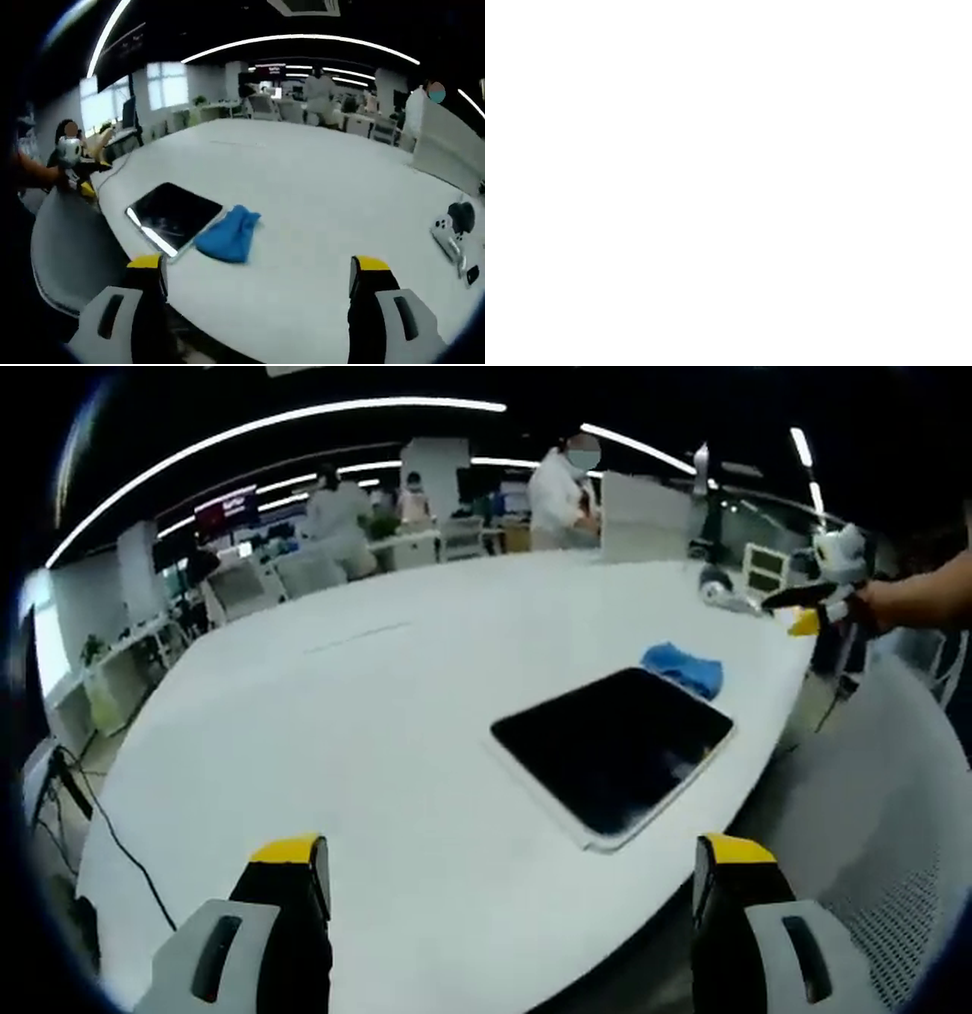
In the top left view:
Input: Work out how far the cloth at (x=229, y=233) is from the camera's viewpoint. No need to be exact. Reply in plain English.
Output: The z-distance from the camera to the cloth at (x=229, y=233) is 25 cm.
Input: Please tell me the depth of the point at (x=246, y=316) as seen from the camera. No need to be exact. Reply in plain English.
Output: The range from the camera to the point at (x=246, y=316) is 15 cm.
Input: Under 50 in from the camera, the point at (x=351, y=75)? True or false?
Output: false
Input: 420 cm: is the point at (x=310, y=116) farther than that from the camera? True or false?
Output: false
